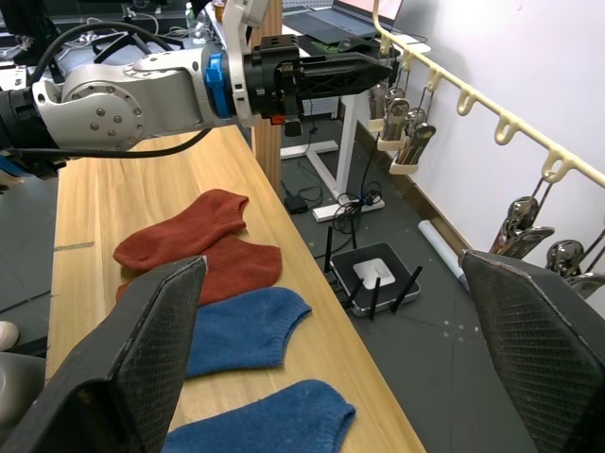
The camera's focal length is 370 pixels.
(1) Point (x=124, y=227) closer than 370 millimetres to the lens? Answer yes or no.
Solution: No.
(2) Camera-to-point (x=164, y=258) range? Use mm. Just the number.
Solution: 432
(3) is point (x=61, y=349) more distant from the lens than point (x=75, y=276)
Answer yes or no.
Solution: No.
(4) Which is nearest the camera out of point (x=147, y=215) and point (x=162, y=290)?
Solution: point (x=162, y=290)
(5) Point (x=210, y=171) is how far from the camera? Use mm. Just the number.
Solution: 596
(6) how far between point (x=61, y=349) and point (x=210, y=171)
Use mm. Just the number.
Solution: 325
